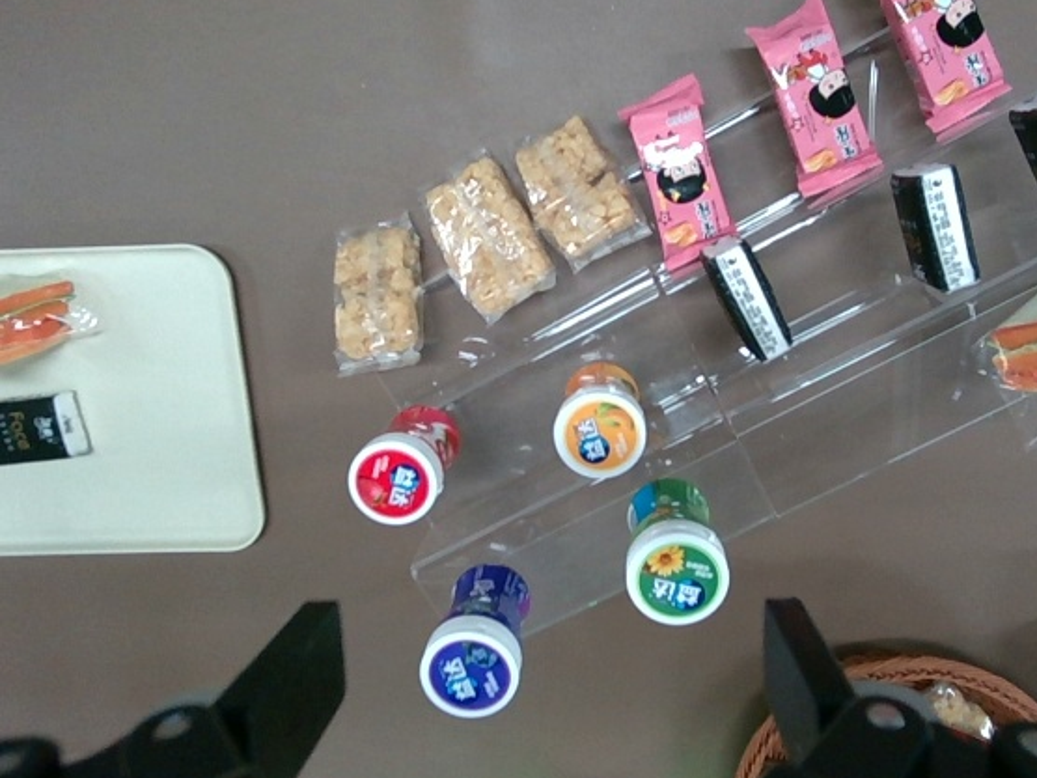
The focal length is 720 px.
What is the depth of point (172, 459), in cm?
61.5
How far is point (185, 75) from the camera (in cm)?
54.9
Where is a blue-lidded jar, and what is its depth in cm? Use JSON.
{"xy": [470, 663], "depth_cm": 39.3}
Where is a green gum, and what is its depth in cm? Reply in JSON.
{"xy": [676, 568], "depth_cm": 37.7}
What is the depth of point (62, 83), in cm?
55.2
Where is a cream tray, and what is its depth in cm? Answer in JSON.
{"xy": [131, 433], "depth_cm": 61.1}
